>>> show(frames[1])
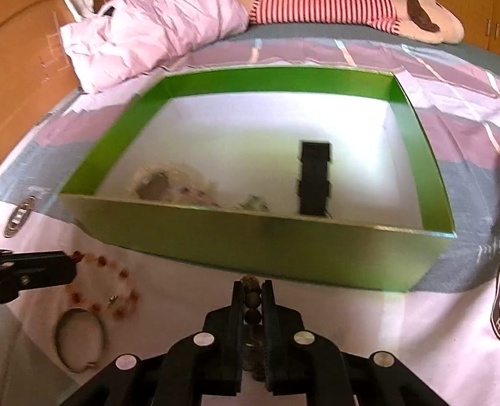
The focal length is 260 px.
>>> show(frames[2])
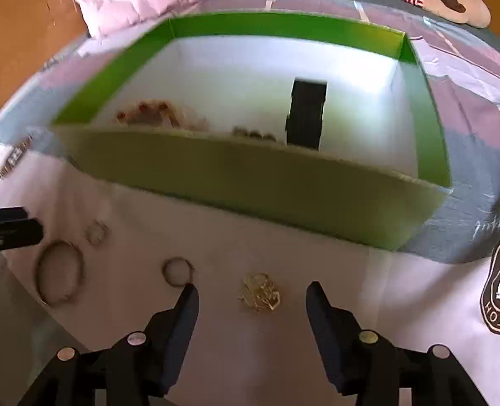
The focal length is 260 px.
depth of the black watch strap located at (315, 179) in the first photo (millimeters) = 155
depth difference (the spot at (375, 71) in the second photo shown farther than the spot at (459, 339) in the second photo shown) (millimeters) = 123
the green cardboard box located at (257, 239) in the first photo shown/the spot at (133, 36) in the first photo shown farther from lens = spot at (133, 36) in the first photo shown
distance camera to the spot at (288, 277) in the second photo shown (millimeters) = 149
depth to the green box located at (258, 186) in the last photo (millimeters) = 140
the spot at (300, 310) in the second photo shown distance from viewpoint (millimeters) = 138
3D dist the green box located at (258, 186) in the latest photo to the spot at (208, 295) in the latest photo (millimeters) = 73
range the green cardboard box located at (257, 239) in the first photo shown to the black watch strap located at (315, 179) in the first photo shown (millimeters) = 52
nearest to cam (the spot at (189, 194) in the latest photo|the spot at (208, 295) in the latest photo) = spot at (208, 295) in the latest photo
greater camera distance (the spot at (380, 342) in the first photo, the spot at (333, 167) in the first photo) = spot at (333, 167) in the first photo
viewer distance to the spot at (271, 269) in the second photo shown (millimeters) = 153
